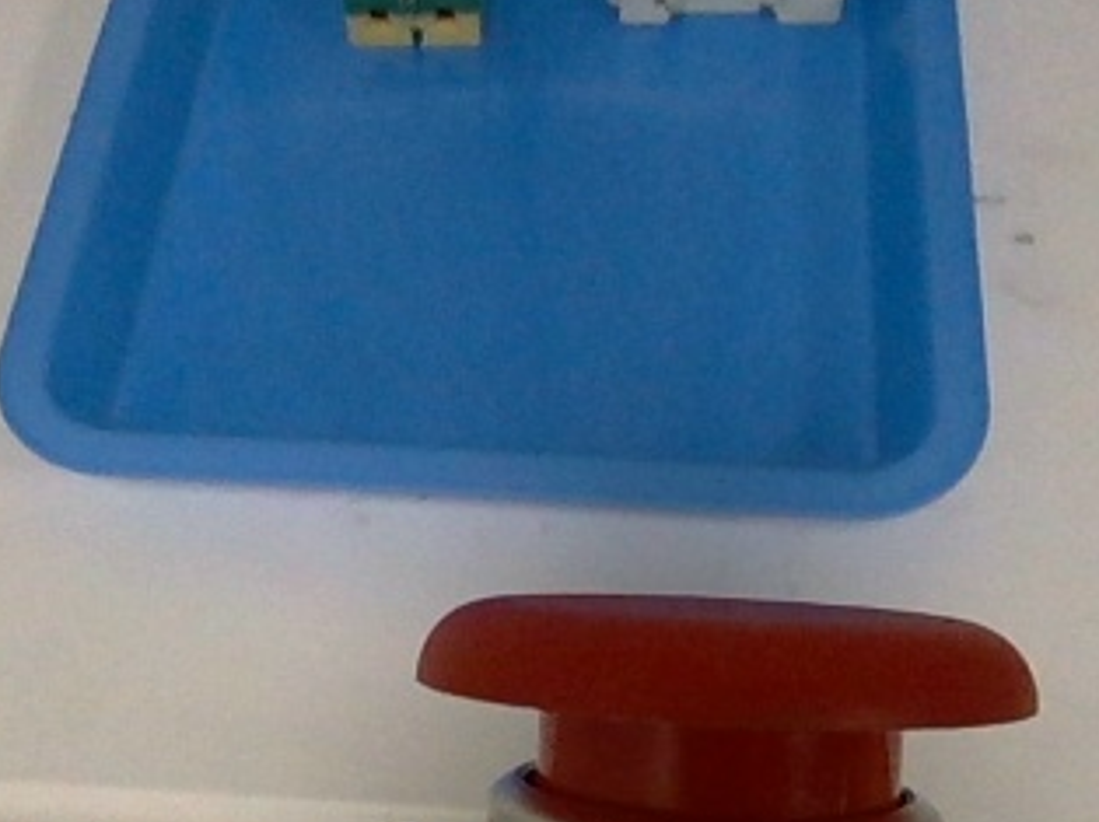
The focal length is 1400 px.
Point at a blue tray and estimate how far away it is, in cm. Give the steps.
Location: (586, 257)
Opposite edges: (84, 87), (965, 117)
Size in the image = √((965 − 84)² + (117 − 87)²) = 882 px
True size ≈ 26.7 cm
Depth = focal length × true size ÷ size in the image = 1400 × 26.7 ÷ 882 = 42.4 cm
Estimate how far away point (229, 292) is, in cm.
43.1
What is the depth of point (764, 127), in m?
0.449
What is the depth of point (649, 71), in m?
0.463
